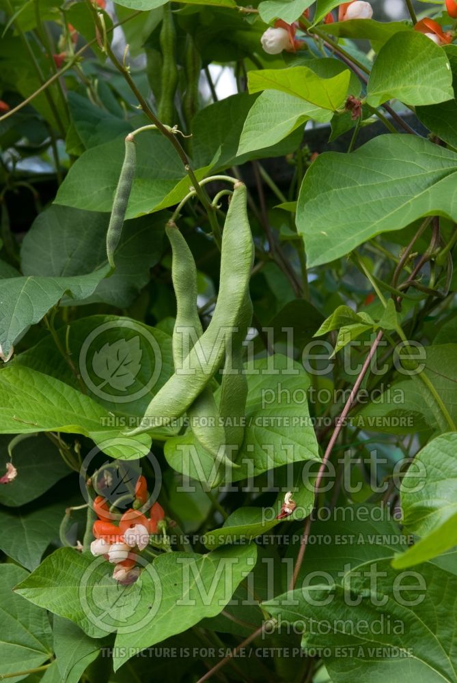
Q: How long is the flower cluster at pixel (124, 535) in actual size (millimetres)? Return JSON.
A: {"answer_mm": 70}
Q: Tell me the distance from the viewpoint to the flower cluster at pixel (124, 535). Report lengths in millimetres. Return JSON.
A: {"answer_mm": 735}
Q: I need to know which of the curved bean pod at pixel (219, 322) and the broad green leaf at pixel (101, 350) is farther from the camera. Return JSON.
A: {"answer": "broad green leaf"}
